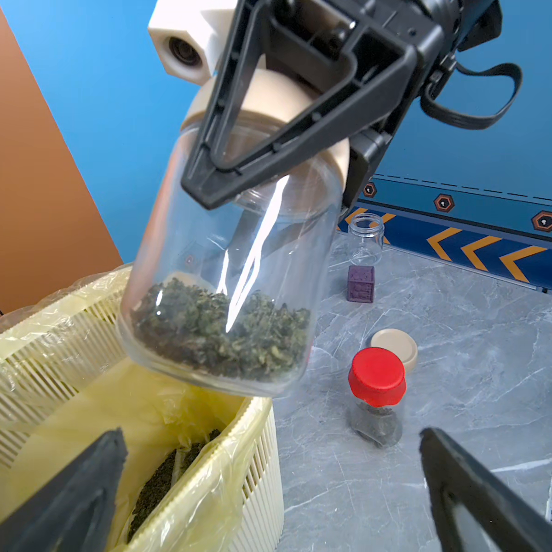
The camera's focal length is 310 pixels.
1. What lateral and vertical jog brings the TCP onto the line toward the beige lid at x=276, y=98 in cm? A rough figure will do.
right 0; up 9
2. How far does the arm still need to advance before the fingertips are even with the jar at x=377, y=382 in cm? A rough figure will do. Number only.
22
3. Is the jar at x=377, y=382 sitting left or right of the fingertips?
right
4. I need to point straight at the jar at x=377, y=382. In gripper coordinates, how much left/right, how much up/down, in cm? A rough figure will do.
right 13; down 20
